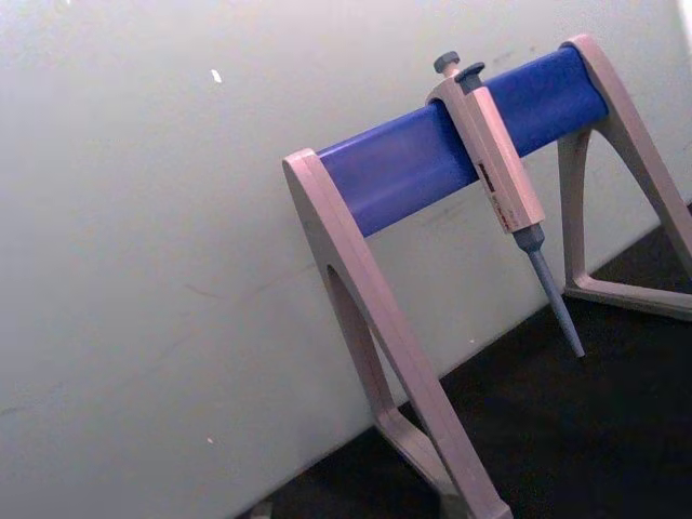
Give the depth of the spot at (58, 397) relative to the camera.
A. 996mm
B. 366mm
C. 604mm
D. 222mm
B. 366mm
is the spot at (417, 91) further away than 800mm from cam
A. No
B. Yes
A. No
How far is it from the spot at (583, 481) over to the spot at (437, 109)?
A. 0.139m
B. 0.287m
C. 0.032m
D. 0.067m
B. 0.287m
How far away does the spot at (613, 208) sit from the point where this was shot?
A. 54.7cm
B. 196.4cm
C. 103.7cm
A. 54.7cm
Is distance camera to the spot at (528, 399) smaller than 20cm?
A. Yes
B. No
B. No
